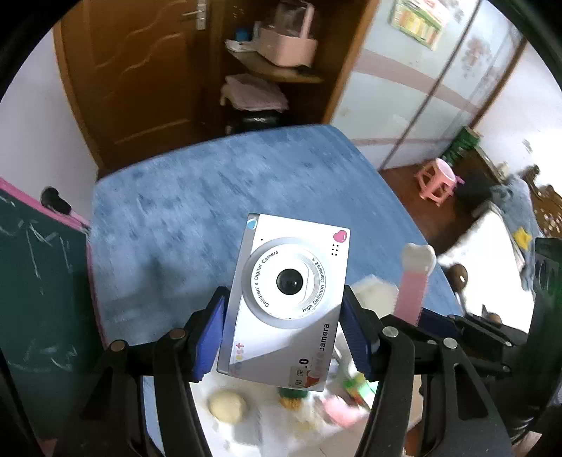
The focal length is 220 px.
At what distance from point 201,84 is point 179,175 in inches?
38.48

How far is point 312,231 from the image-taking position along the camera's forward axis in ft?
0.358

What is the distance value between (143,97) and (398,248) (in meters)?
1.352

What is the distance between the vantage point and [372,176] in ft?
1.574

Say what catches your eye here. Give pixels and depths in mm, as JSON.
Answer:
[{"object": "blue desk", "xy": [197, 211], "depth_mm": 353}, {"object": "round cream puck", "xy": [227, 408], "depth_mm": 211}]

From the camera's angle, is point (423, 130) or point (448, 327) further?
point (423, 130)

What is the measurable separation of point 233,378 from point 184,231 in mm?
240

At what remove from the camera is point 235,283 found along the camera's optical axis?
0.336 ft

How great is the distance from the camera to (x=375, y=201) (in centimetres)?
44.3

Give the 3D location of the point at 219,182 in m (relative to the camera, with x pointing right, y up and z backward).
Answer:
(-0.117, 0.099, -0.389)

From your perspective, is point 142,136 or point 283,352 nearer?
point 283,352

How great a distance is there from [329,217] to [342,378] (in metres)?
0.283

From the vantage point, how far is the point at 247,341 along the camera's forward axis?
94mm

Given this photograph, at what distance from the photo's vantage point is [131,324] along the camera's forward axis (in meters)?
0.246

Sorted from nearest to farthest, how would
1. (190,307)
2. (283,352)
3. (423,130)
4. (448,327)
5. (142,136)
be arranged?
1. (283,352)
2. (448,327)
3. (190,307)
4. (142,136)
5. (423,130)

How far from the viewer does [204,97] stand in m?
1.048

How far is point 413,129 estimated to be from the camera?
3.792 ft

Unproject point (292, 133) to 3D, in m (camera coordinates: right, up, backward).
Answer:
(0.027, 0.253, -0.497)
